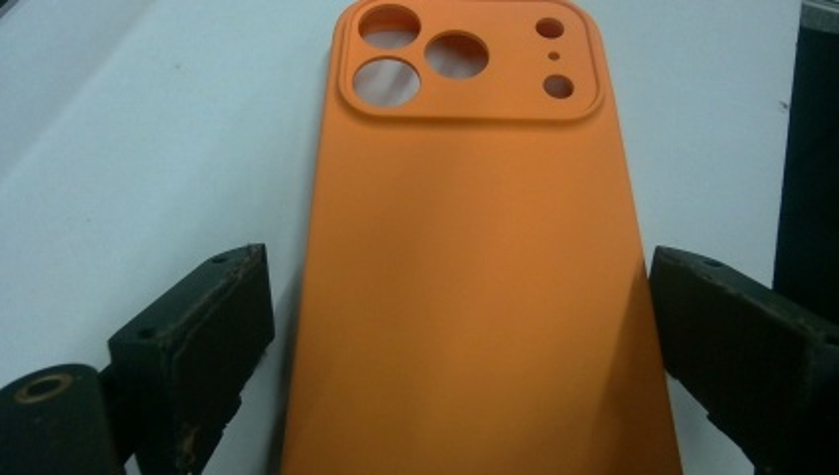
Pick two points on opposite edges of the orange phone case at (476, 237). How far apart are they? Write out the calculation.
Physical span: about 6.6 cm
Edge pixels: (309, 237), (638, 237)
Span in pixels = 638 - 309 = 329 px
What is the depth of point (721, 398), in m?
0.069
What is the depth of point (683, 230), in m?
0.112
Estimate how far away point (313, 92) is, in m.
0.126
